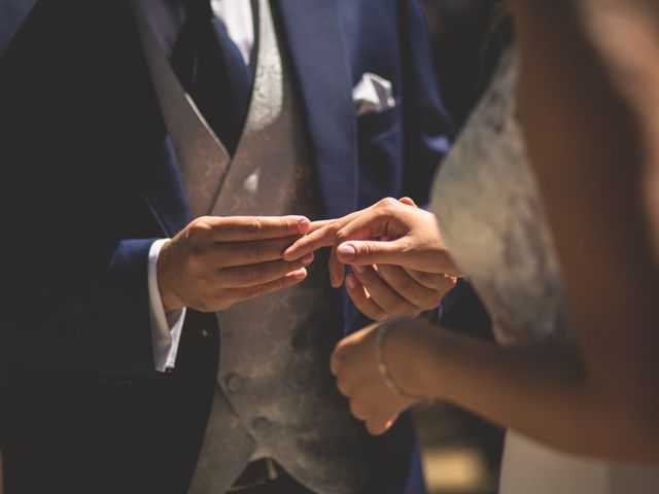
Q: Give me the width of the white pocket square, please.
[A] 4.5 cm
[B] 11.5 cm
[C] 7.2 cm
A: [A]
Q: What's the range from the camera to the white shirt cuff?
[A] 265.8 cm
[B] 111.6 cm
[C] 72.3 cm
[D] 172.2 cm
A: [B]
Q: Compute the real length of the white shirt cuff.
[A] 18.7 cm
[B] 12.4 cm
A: [B]
